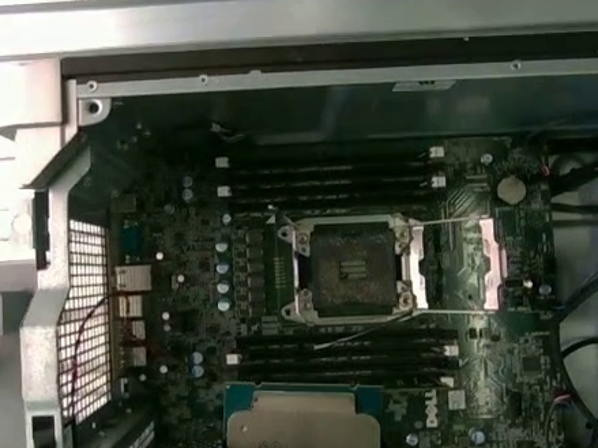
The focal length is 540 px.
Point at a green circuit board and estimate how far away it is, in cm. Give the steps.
Location: (213, 215)
Opposite edges: (123, 330), (552, 330)
Apparent size = 552 − 123 = 429 px
Physical size ≈ 29.9 cm
Depth = focal length × physical size / apparent size = 540 × 29.9 / 429 = 37.6 cm
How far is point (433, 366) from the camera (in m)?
0.375
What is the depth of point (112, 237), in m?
0.361
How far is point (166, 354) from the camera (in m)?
0.380
